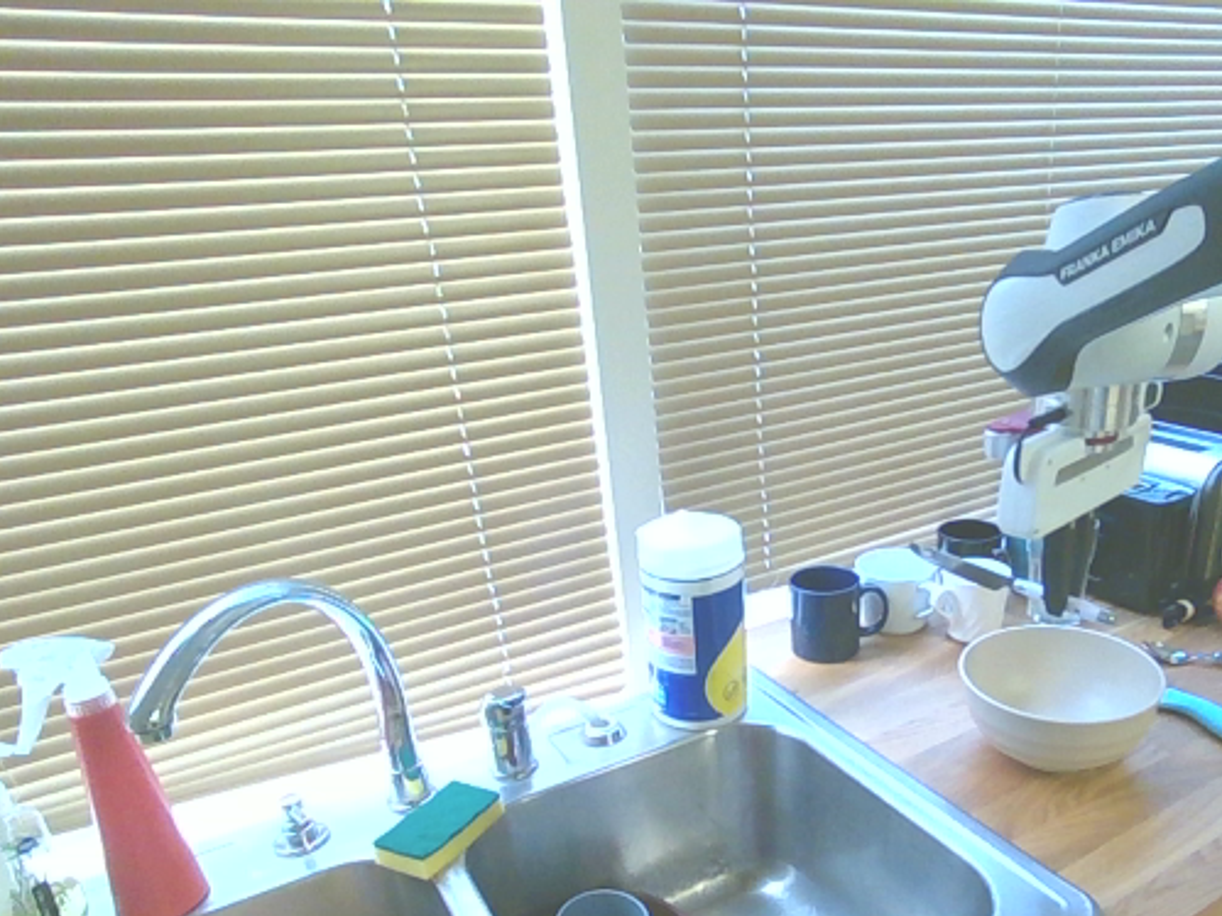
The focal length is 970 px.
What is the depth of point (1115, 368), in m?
0.660
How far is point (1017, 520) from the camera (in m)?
0.767
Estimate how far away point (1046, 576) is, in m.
0.861
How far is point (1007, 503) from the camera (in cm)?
77.0
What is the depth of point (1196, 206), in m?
0.507
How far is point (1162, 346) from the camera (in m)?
0.654
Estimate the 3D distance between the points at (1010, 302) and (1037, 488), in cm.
16.5
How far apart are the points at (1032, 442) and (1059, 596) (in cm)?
16.7
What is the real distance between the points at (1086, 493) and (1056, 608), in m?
0.112
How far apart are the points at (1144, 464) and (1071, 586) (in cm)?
13.2
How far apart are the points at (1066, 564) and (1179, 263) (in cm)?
35.8
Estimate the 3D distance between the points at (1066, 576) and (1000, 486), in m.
0.129
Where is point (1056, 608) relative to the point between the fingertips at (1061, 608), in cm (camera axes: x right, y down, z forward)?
-0.8, 0.0, -1.0
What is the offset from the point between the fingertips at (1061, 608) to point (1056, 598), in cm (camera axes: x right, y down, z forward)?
-1.0, -0.9, -1.5
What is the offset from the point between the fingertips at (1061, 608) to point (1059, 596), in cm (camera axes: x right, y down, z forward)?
-0.9, -1.1, -1.9
